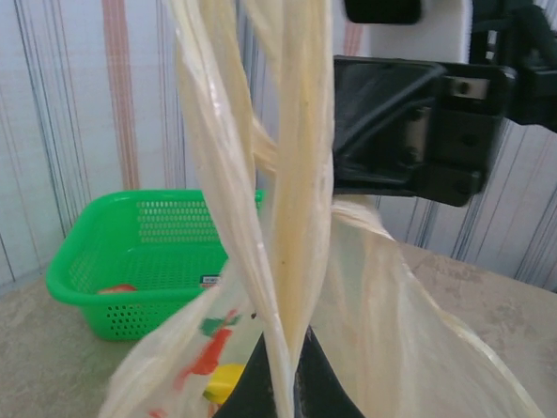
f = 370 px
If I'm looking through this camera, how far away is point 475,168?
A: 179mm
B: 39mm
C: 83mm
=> A
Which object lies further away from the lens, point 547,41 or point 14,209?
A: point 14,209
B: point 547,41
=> A
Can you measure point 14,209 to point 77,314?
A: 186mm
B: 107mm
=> A
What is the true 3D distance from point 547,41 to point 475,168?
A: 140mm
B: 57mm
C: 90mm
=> C
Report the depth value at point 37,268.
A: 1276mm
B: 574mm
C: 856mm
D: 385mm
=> B
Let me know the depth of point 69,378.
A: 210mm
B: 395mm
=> B
